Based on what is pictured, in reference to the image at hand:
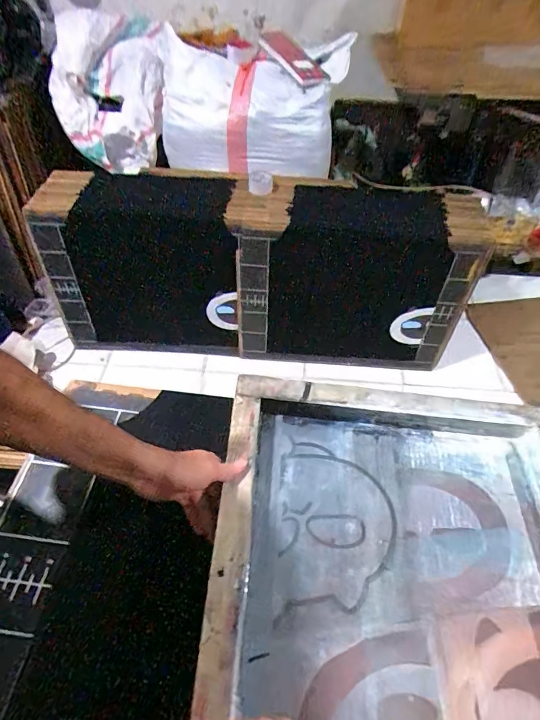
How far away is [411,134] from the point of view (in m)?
1.842

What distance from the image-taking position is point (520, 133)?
1.485 metres

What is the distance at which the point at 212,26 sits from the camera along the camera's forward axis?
163.2 cm

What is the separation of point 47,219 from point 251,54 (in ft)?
2.852

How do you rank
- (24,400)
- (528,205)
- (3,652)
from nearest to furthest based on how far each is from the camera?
(24,400), (3,652), (528,205)

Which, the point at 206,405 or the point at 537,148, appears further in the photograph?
the point at 537,148

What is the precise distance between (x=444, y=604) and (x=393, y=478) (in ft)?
0.515

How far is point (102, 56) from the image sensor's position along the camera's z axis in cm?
149.7

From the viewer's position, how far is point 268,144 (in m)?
1.364

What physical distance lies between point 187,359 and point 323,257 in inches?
26.93

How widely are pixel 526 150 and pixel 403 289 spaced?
2.543 feet

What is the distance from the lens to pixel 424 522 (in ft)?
1.767

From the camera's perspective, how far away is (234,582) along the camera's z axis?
0.444 m

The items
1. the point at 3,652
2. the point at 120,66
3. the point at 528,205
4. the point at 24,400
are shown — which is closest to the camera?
the point at 24,400

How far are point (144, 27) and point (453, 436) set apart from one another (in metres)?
1.891

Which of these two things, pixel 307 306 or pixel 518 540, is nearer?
pixel 518 540

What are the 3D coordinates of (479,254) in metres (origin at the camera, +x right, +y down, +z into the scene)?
(0.676, -0.341, 1.310)

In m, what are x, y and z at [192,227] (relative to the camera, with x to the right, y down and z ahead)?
(-0.294, -0.506, 1.549)

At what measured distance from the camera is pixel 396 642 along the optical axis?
0.454m

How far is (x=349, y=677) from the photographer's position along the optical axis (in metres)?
0.430

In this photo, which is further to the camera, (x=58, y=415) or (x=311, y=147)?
(x=311, y=147)

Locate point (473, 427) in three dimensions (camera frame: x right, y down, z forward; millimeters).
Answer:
(304, 101, 608)

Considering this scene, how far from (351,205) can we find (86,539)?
1271 mm
